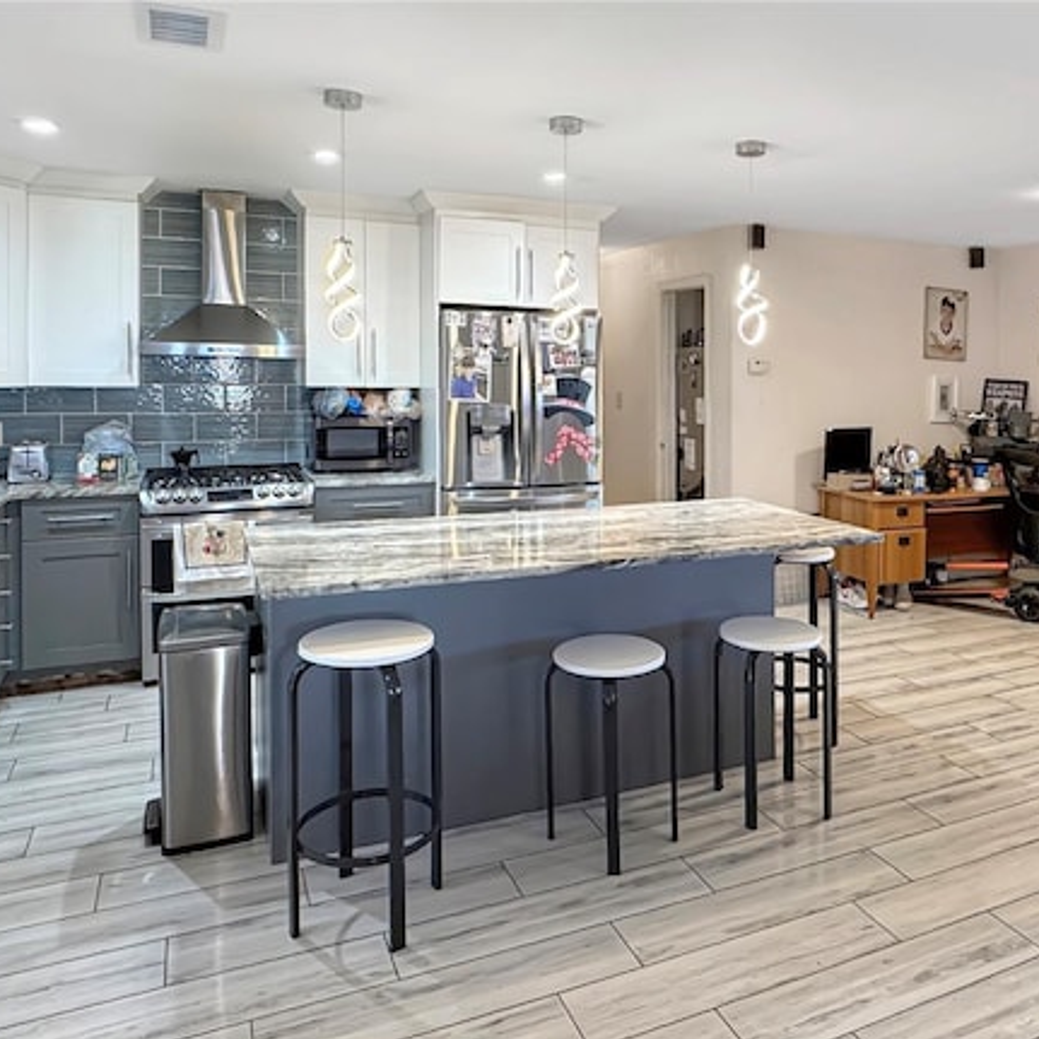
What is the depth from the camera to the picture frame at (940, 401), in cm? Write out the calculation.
Edges: (943, 376), (942, 423)
Actual size parallel to the image plane ≈ 34.4 cm
Size in the image = √((943 - 942)² + (423 - 376)²) = 47 px
Focal length ≈ 1010 px
Distance from the camera = focal length · actual size / size in the image = 1010 · 34.4 / 47 = 739.2 cm
